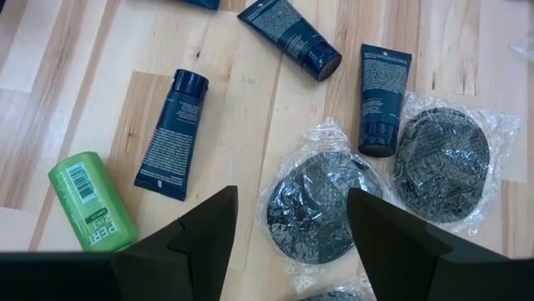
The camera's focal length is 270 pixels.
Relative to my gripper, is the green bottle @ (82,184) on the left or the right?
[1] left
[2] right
1
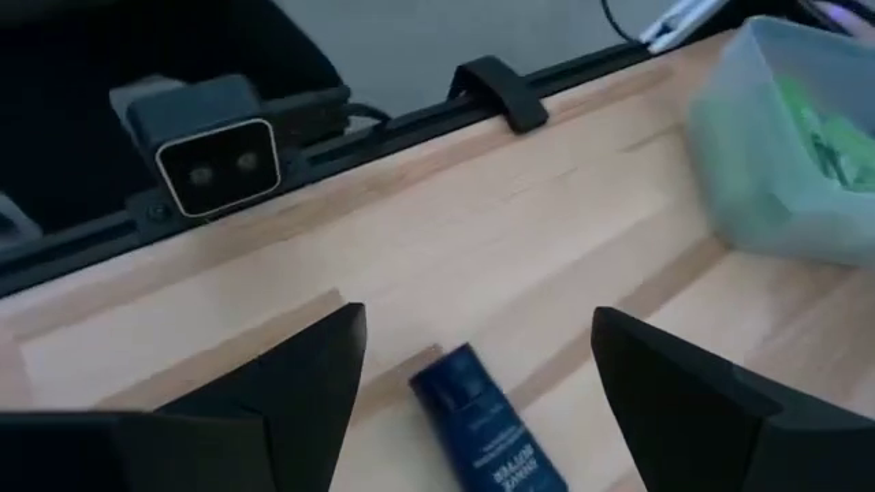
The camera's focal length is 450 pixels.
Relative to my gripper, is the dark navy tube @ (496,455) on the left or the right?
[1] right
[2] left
1
